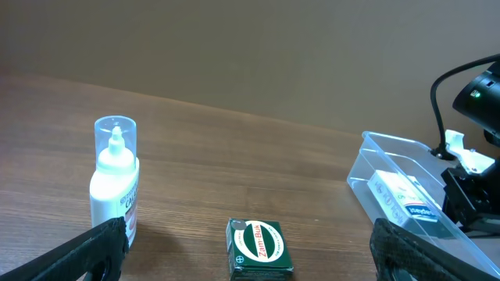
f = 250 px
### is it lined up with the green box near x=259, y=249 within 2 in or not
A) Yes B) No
B

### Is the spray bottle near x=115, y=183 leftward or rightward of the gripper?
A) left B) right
A

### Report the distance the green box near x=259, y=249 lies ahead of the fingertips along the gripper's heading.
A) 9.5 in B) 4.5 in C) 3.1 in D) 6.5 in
B

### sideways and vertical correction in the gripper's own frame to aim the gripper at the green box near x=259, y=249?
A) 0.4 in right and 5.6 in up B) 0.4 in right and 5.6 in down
B

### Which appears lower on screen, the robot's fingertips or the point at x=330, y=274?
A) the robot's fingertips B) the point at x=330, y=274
B

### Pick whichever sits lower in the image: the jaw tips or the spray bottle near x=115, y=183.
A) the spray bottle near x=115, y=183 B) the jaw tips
B

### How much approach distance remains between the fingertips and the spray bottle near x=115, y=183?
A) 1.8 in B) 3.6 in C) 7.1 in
B

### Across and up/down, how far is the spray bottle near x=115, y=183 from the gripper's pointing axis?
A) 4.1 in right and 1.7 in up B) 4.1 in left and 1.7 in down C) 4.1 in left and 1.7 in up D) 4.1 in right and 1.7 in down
B

